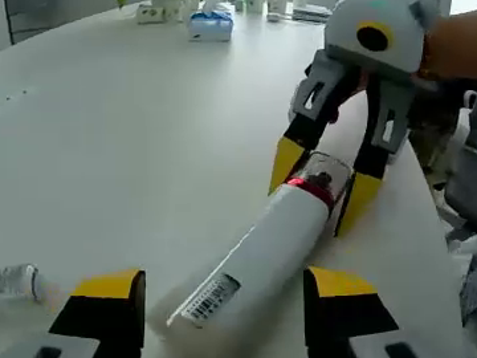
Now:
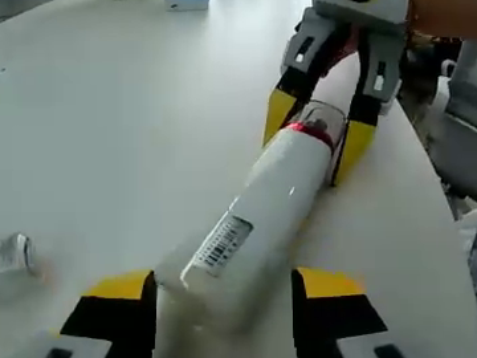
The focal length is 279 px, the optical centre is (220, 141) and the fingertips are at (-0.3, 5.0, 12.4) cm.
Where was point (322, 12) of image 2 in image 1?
[333, 55]
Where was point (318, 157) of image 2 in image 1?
[317, 213]
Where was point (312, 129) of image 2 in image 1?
[312, 185]
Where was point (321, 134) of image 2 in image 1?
[321, 192]
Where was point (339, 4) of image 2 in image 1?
[353, 50]
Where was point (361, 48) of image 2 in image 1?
[370, 94]
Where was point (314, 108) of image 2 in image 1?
[318, 160]
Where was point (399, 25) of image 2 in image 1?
[412, 74]
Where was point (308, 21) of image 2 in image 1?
[318, 65]
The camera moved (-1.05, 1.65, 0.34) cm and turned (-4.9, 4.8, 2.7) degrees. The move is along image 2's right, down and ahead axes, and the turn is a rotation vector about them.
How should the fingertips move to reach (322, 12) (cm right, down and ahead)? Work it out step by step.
Same point in image 1: (333, 55)
Lens distortion: too large to triangulate
Depth ~ 20.8 cm
Right of the camera ~ 8.7 cm
Down from the camera ~ -11.0 cm
From the fingertips = (right, down, depth) - fingertips = (8.7, -11.0, 20.8) - (-0.3, 5.0, 12.4) = (9.0, -16.0, 8.4) cm
Would the fingertips close on that exact spot? no
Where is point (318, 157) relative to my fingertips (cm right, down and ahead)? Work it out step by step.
Same point in image 1: (317, 213)
Lens distortion: too large to triangulate
Depth ~ 15.8 cm
Right of the camera ~ 5.8 cm
Down from the camera ~ 0.9 cm
From the fingertips = (right, down, depth) - fingertips = (5.8, 0.9, 15.8) - (-0.3, 5.0, 12.4) = (6.1, -4.1, 3.4) cm
Would the fingertips close on that exact spot? no
